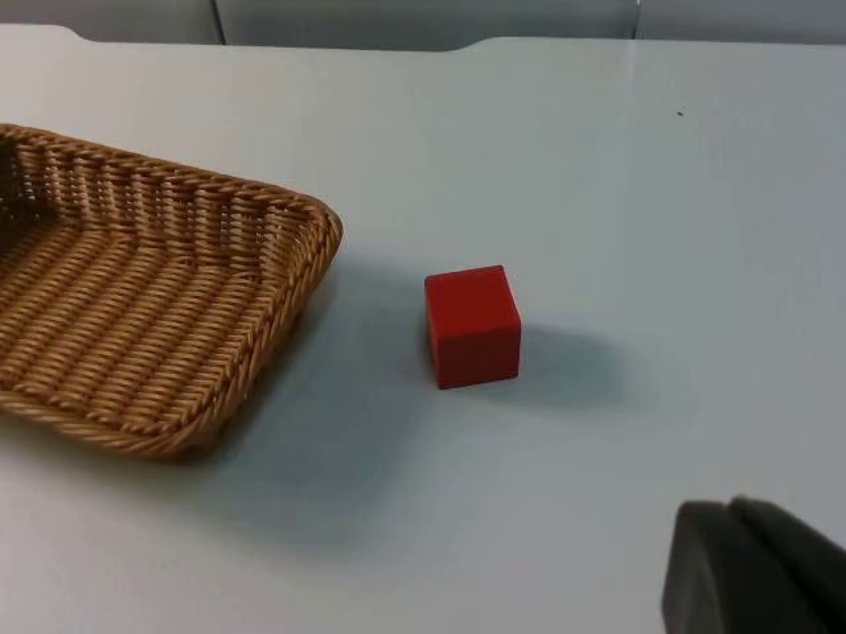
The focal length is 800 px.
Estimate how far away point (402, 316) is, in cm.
53.6
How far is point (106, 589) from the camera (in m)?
0.416
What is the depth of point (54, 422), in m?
0.406
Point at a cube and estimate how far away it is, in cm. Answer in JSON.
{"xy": [473, 325], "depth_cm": 46.0}
